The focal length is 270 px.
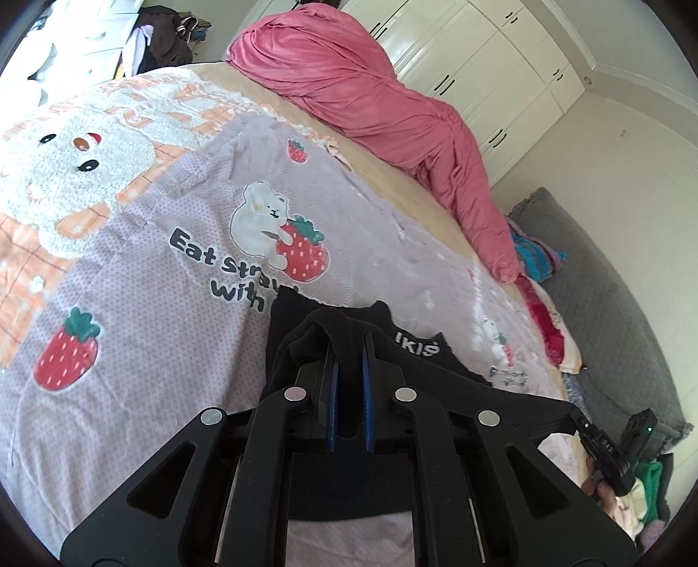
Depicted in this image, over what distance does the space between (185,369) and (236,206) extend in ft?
0.698

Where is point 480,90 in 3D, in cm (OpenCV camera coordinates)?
(128.4, -182.2, 190.2)

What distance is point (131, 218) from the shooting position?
206 mm

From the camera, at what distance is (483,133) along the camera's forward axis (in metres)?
2.225

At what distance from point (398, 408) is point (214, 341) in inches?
7.34

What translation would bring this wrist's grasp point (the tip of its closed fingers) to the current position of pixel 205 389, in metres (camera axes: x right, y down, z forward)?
(-0.112, 0.052, 0.046)

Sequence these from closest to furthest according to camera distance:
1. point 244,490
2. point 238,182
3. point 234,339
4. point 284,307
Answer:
1. point 244,490
2. point 234,339
3. point 284,307
4. point 238,182

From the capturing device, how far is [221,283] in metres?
0.242

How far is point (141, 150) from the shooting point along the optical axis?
264mm

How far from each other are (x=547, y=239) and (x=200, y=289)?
82.79 inches

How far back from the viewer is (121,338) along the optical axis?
150 millimetres

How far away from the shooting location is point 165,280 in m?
0.203

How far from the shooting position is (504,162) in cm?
241.4

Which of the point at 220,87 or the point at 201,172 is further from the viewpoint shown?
the point at 220,87

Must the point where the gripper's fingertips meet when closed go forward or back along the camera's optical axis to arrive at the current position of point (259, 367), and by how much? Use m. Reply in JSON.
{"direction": "forward", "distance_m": 0.088}

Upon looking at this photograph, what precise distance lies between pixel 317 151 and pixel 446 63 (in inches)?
89.87

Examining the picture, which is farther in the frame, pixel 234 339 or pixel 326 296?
pixel 326 296

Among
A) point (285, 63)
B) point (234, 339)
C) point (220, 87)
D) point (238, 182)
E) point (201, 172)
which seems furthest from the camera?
point (285, 63)

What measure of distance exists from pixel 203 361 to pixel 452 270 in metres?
0.629

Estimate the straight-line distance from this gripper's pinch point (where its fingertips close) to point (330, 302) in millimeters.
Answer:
203

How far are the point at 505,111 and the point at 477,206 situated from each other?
1.923 metres

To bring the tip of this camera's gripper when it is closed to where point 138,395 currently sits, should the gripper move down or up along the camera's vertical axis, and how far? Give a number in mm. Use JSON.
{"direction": "down", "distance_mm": 51}

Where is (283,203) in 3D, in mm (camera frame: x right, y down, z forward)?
(-98, -113, 386)

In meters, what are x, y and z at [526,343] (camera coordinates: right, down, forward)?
(0.607, 0.224, 0.752)

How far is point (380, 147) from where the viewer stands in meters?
1.011

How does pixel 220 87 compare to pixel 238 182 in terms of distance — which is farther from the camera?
pixel 220 87

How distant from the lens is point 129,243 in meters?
0.192
